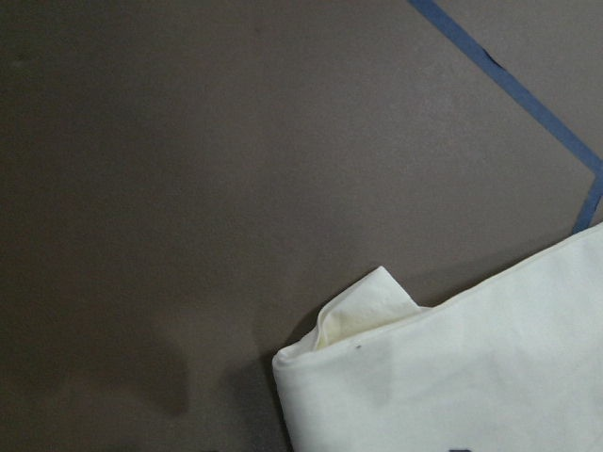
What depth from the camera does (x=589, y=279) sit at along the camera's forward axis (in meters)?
0.238

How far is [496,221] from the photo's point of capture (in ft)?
0.739

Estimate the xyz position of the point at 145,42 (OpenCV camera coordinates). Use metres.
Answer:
(-0.061, -0.073, 0.171)

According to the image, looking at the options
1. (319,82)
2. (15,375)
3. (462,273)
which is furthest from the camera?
(462,273)

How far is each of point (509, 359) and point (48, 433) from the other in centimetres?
20.2

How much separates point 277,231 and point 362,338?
0.191 feet

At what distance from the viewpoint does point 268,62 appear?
188mm

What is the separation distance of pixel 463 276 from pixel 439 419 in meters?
0.068

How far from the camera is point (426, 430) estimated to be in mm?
199

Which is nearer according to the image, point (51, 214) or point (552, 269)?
point (51, 214)

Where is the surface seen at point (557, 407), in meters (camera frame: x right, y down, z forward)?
(0.134, 0.094, 0.230)

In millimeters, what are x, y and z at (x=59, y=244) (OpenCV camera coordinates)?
(-88, 6, 159)

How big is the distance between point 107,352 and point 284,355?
6.7 cm

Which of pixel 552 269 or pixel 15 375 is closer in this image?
pixel 15 375

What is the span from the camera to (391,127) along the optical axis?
0.207m

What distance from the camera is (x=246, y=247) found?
183 millimetres

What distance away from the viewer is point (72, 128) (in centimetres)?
16.2

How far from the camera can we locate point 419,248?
210mm

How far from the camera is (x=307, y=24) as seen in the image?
0.638 ft

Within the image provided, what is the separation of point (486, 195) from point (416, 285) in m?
0.061

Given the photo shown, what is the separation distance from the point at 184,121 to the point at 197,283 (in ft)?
0.213

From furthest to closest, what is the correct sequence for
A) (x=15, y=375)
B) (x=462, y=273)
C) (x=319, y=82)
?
(x=462, y=273)
(x=319, y=82)
(x=15, y=375)
